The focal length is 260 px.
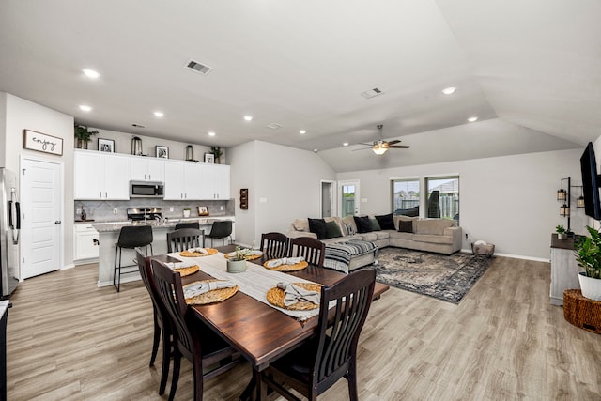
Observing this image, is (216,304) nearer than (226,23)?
Yes

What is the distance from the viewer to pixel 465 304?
328 centimetres

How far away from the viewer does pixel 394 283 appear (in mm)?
4074

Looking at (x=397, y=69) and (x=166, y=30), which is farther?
(x=397, y=69)

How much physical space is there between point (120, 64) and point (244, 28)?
168 centimetres

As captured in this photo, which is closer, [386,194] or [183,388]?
[183,388]

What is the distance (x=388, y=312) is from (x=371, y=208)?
221 inches

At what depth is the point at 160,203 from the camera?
6.51 meters

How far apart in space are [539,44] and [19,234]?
21.3ft

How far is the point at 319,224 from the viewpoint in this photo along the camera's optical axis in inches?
225

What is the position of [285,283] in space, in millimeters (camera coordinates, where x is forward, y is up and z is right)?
(1727, -556, -104)

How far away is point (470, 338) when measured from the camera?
250 cm

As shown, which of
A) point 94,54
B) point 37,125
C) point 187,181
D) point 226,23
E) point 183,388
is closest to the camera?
point 183,388

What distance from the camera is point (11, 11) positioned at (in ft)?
7.00

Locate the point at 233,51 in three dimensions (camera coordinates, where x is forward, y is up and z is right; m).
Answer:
(2.70, 1.57, -0.71)

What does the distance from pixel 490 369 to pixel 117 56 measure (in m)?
4.63

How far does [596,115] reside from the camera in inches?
113

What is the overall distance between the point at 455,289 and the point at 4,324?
179 inches

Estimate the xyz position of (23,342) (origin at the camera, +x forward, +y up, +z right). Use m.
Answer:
(2.40, -1.32, -2.58)

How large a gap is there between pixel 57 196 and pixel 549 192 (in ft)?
31.9

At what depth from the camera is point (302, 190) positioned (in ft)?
25.5

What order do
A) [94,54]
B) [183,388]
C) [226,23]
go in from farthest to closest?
[94,54]
[226,23]
[183,388]

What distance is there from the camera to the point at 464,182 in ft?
21.6
